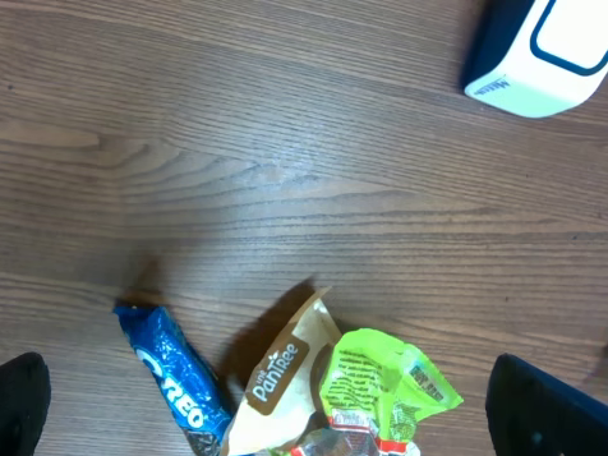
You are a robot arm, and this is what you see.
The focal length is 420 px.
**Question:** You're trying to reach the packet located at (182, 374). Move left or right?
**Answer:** Left

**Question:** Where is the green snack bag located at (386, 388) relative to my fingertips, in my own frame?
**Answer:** Right: 9.4 centimeters; down: 17.1 centimeters; forward: 15.7 centimeters

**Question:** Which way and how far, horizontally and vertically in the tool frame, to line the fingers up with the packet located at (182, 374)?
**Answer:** Left: 6.3 centimeters; down: 17.3 centimeters

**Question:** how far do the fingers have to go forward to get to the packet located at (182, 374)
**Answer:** 17.3 centimeters

